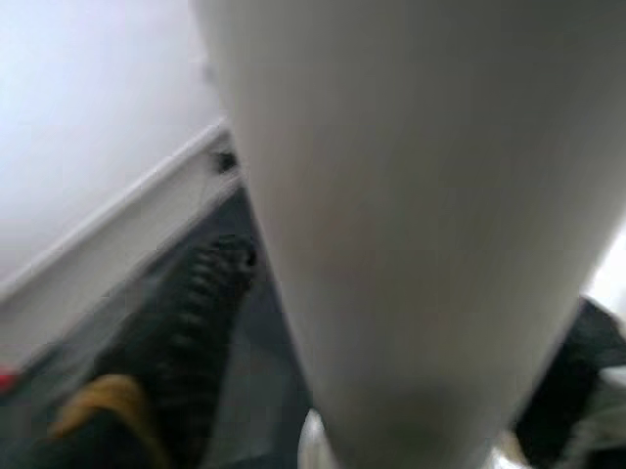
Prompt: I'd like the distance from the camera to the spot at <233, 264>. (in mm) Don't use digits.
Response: eighty-eight millimetres

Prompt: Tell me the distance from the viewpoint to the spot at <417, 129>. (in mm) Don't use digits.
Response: fifty-four millimetres

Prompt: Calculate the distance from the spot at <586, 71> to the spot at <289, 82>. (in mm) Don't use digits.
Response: thirty-nine millimetres

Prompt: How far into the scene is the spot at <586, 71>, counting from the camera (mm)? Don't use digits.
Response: fifty-one millimetres

